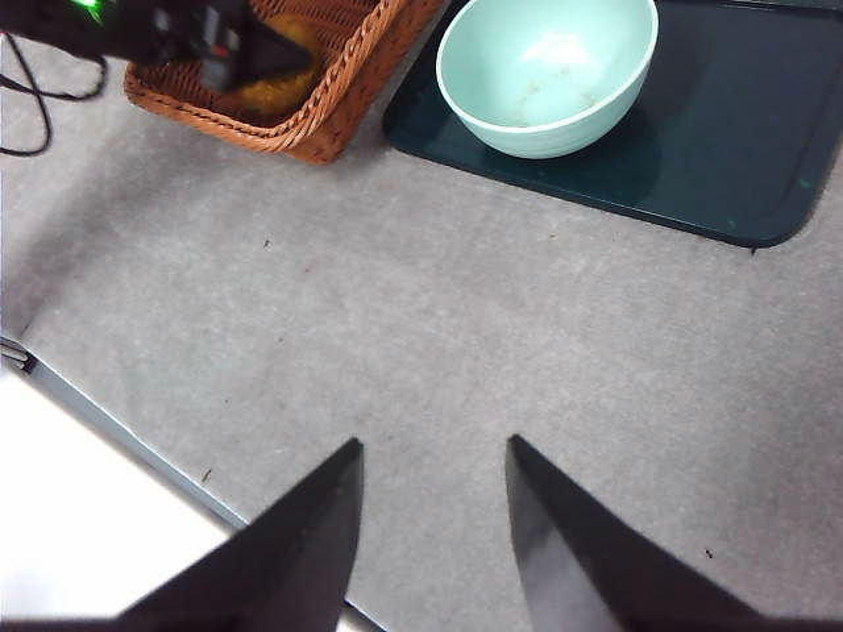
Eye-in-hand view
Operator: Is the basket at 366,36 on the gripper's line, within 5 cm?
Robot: no
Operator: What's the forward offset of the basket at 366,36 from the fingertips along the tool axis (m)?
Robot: 0.306 m
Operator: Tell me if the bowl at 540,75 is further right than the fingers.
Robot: yes
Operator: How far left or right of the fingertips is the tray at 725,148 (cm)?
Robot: 16.1 cm right
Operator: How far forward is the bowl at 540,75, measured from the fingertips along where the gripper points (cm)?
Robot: 30.9 cm
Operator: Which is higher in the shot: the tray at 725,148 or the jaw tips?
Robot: the tray at 725,148
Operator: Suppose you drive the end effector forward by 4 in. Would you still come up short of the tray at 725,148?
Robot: yes
